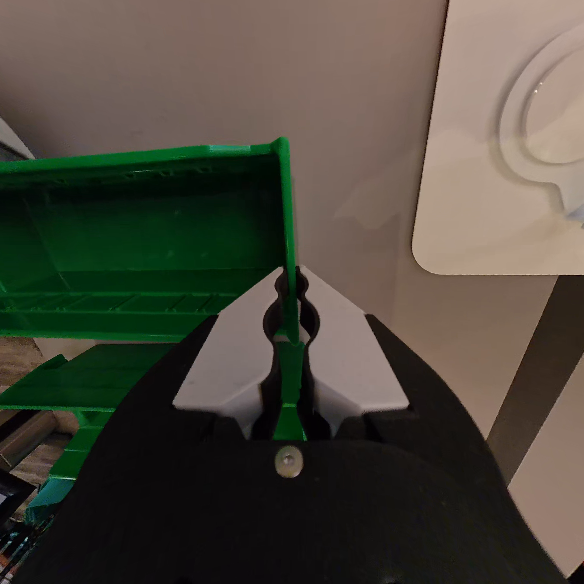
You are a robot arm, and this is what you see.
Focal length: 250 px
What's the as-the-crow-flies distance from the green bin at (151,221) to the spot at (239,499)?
23.3 centimetres
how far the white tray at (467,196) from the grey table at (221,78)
20.3 centimetres
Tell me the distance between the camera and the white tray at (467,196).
18.6 centimetres
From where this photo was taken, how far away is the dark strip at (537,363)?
23.9 centimetres
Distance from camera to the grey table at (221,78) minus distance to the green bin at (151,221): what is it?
-4.0 centimetres
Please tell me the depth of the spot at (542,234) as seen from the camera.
19.0 centimetres
